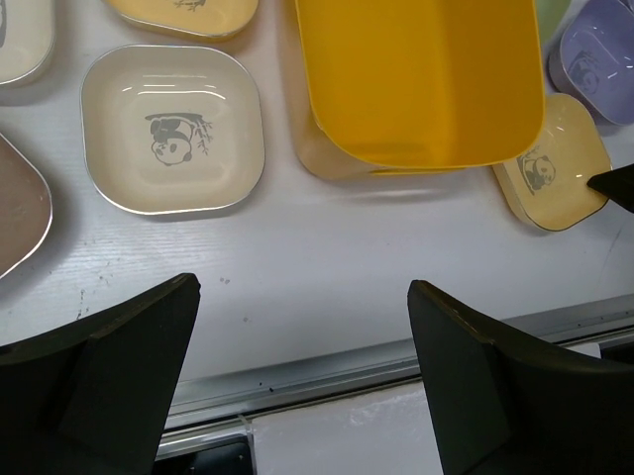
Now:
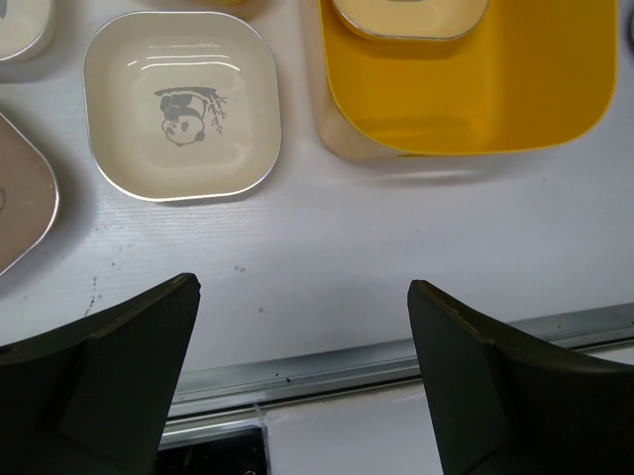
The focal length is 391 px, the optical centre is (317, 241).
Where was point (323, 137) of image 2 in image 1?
[302, 158]
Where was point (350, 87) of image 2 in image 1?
[324, 115]
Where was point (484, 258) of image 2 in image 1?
[449, 268]
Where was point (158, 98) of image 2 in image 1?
[149, 122]
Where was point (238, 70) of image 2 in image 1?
[223, 99]
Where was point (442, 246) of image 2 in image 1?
[411, 258]
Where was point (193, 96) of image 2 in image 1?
[181, 121]
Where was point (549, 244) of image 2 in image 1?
[504, 255]
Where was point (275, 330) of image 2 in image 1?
[259, 339]
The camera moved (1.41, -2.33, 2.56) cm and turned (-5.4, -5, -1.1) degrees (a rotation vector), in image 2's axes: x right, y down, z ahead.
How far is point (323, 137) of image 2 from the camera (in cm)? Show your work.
In image 1: (302, 158)
Lens distortion: small
Without the rotation = (302, 158) rotated by (5.4, 5, 1.1) degrees = (338, 119)
Shift in y = 119 - 137 = -18 px
Pixels from centre = 119 - 241 = -122 px
Depth = (focal length × move down - pixels from centre × move ahead) / shift = (391 × (-2.33) - (-122) × 2.56) / (-18) = (-911.03 - (-312.32)) / (-18) = -598.71 / (-18) = 33.3 cm
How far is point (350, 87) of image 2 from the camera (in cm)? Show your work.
In image 1: (324, 115)
Lens distortion: small
Without the rotation = (324, 115) rotated by (5.4, 5, 1.1) degrees = (362, 73)
Shift in y = 73 - 87 = -14 px
Pixels from centre = 73 - 241 = -168 px
Depth = (focal length × move down - pixels from centre × move ahead) / shift = (391 × (-2.33) - (-168) × 2.56) / (-14) = (-911.03 - (-430.08)) / (-14) = -480.95 / (-14) = 34.4 cm
